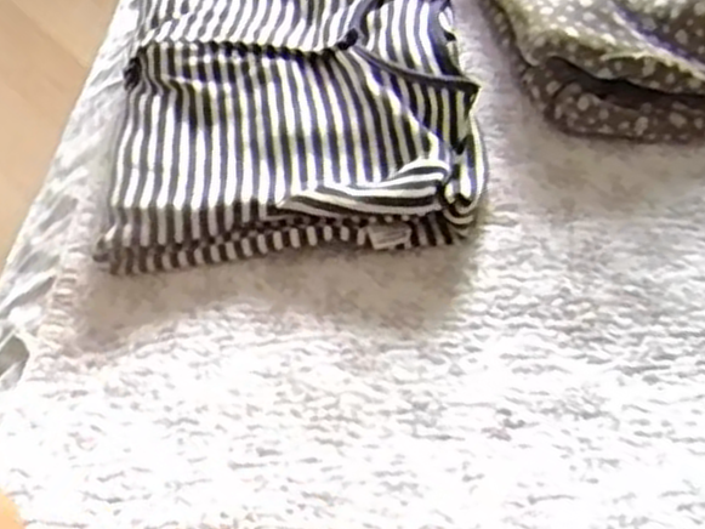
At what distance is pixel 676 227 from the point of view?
51.5 cm

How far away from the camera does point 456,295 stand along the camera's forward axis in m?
0.496

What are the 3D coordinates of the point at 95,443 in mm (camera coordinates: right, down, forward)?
(-122, 84, 465)

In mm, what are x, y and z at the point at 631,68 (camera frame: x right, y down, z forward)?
(163, -114, 533)

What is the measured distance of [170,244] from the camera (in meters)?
0.519

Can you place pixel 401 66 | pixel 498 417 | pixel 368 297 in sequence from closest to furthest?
pixel 498 417 < pixel 368 297 < pixel 401 66

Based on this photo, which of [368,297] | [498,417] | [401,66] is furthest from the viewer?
[401,66]

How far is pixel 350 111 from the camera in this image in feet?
1.799

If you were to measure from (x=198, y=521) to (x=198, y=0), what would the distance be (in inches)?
13.87

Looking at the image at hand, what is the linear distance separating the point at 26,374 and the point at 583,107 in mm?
341

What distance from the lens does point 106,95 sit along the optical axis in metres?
0.644

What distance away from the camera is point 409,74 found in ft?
1.784

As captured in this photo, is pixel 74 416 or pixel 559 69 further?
pixel 559 69

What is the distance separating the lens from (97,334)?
0.507 meters

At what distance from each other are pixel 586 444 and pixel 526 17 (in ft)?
0.843

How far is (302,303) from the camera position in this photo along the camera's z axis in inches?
19.75

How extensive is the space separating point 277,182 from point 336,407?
0.135 m

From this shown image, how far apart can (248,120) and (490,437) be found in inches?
9.39

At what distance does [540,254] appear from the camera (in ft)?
1.661

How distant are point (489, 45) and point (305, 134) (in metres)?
0.165

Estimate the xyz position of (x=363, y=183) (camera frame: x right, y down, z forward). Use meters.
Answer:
(0.006, -0.045, 0.513)
